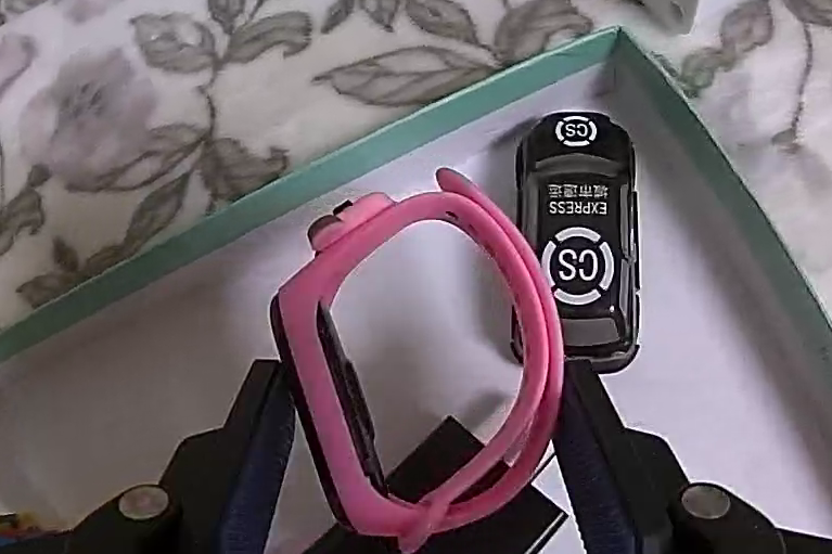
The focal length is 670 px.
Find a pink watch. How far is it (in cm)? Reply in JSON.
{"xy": [331, 402], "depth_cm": 10.7}
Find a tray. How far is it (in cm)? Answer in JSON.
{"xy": [741, 373], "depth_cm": 16.1}
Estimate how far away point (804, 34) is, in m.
0.196
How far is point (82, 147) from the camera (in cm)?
24.0
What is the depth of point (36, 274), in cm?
22.2
